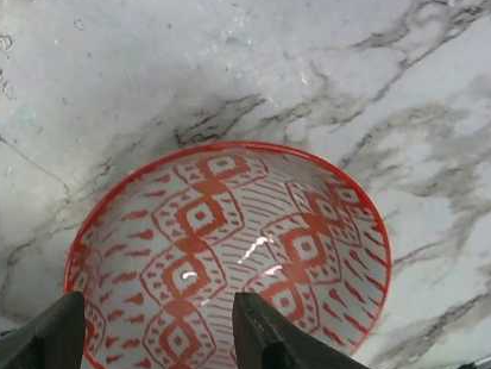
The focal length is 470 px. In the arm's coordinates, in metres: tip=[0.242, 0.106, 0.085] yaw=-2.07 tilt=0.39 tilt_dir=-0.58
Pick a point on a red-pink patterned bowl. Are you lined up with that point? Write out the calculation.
Red-pink patterned bowl: pixel (214, 221)
Spot straight below the gripper: (157, 221)
Error right in the picture ≈ 0.026 m
Error up in the picture ≈ -0.004 m
Picture right, in the arm's axes = (cos(yaw), sin(yaw)) = (cos(-2.07), sin(-2.07)) = (-0.479, -0.878)
Picture up, in the arm's axes = (-sin(yaw), cos(yaw)) = (0.878, -0.479)
Move = error right × picture right + error up × picture up = 0.026 × (-0.479, -0.878) + (-0.004) × (0.878, -0.479) = (-0.016, -0.021) m
Goal = tip + move = (0.242, 0.106) + (-0.016, -0.021) = (0.226, 0.085) m
Length of the move = √((-0.016)² + (-0.021)²) = 0.026 m
Lined up (within 0.02 m)? 0.026 ≥ 0.02, so no
